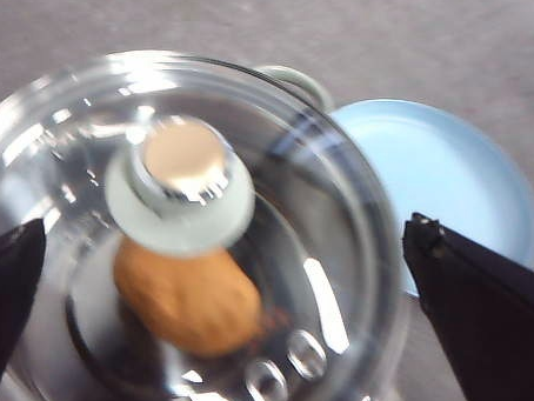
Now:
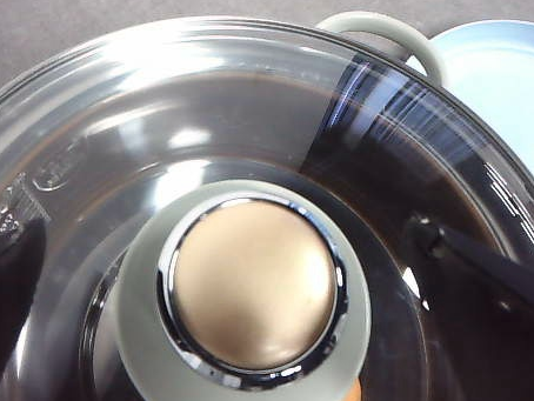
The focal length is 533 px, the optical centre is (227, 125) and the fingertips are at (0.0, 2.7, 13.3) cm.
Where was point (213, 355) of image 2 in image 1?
[163, 186]
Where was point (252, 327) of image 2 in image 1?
[181, 172]
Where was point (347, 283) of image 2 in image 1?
[233, 170]
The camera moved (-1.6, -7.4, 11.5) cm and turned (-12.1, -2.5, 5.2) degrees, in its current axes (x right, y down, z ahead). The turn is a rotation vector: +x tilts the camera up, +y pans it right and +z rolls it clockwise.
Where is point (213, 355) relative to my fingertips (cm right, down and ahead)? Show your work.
In image 1: (163, 186)
Lens distortion: small
Corrected for the turn = (163, 186) rotated by (12.1, 2.5, -5.2) degrees = (187, 78)
Parallax in y = 78 - 355 = -277 px
Pixels from centre = 78 - 125 = -47 px
Depth = (focal length * move down - pixels from centre * move ahead) / parallax = (533 * (-7.4) - (-47) * 11.5) / (-277) = (-3944.2 - (-540.5)) / (-277) = -3403.7 / (-277) = 12.3 cm
Right of the camera = (x - centre x) * depth / focal length = (213 - 227) * 12.3 / 533 = -0.3 cm
Down from the camera = (y - centre y) * depth / focal length = (355 - 125) * 12.3 / 533 = 5.3 cm
From the fingertips = (right, down, depth) - fingertips = (-0.3, 5.3, 12.3) - (0.0, 2.7, 13.3) = (-0.3, 2.6, -1.0) cm
Is that point where the fingertips would close? no
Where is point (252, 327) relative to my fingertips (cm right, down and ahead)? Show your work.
In image 1: (181, 172)
Lens distortion: small
Corrected for the turn = (181, 172) rotated by (12.1, 2.5, -5.2) degrees = (204, 62)
Parallax in y = 62 - 327 = -265 px
Pixels from centre = 62 - 125 = -63 px
Depth = (focal length * move down - pixels from centre * move ahead) / parallax = (533 * (-7.4) - (-63) * 11.5) / (-265) = (-3944.2 - (-724.5)) / (-265) = -3219.7 / (-265) = 12.1 cm
Right of the camera = (x - centre x) * depth / focal length = (252 - 227) * 12.1 / 533 = 0.6 cm
Down from the camera = (y - centre y) * depth / focal length = (327 - 125) * 12.1 / 533 = 4.6 cm
From the fingertips = (right, down, depth) - fingertips = (0.6, 4.6, 12.1) - (0.0, 2.7, 13.3) = (0.6, 1.9, -1.2) cm
Is that point where the fingertips would close? maybe
